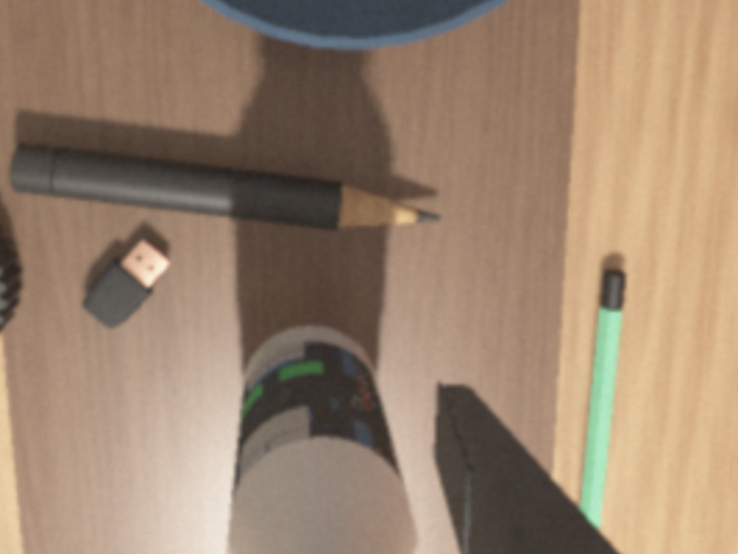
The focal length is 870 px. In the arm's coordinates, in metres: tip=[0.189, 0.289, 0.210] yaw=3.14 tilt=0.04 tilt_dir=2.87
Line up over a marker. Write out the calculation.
Marker: at (201, 187)
Spot straight below the gripper: (244, 217)
Gap right in the image ≈ -0.014 m
Gap up in the image ≈ 0.011 m
Image right, in the arm's axes = (cos(yaw), sin(yaw)) = (cos(3.14), sin(3.14)) = (-1.000, 0.002)
Image up, in the arm's axes = (-sin(yaw), cos(yaw)) = (-0.002, -1.000)
Move = gap right × image right + gap up × image up = -0.014 × (-1.000, 0.002) + 0.011 × (-0.002, -1.000) = (0.014, -0.011) m
New position = tip + move = (0.189, 0.289) + (0.014, -0.011) = (0.203, 0.278) m
Length of the move = √(0.014² + (-0.011)²) = 0.018 m
Lined up before the move (within 0.02 m)? 0.018 < 0.02, so yes
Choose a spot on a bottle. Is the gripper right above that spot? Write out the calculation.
Bottle: at (321, 535)
Spot straight below the gripper: (244, 217)
Gap right in the image ≈ 0.022 m
Gap up in the image ≈ -0.050 m
Image right, in the arm's axes = (cos(yaw), sin(yaw)) = (cos(3.14), sin(3.14)) = (-1.000, 0.002)
Image up, in the arm's axes = (-sin(yaw), cos(yaw)) = (-0.002, -1.000)
Move = gap right × image right + gap up × image up = 0.022 × (-1.000, 0.002) + (-0.050) × (-0.002, -1.000) = (-0.022, 0.050) m
New position = tip + move = (0.189, 0.289) + (-0.022, 0.050) = (0.167, 0.339) m
Length of the move = √((-0.022)² + 0.050²) = 0.055 m
Lined up (within 0.02 m)? 0.055 ≥ 0.02, so no
